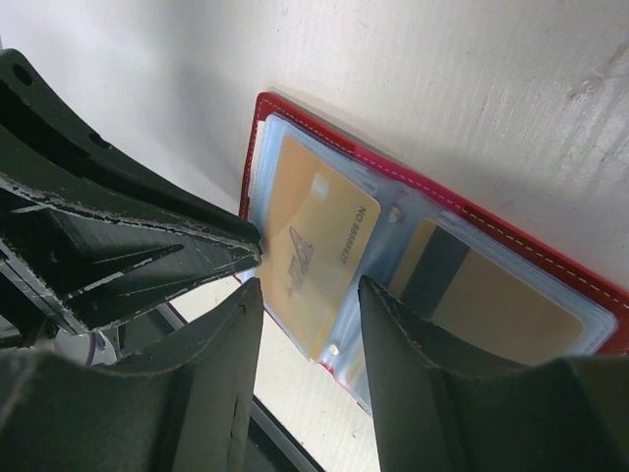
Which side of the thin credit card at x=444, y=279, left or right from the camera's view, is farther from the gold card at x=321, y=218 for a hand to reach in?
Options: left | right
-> right
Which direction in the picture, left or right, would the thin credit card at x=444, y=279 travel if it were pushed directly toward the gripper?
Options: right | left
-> left
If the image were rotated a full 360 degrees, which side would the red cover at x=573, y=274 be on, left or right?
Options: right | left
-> right
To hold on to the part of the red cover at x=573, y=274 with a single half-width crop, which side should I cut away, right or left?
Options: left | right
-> left
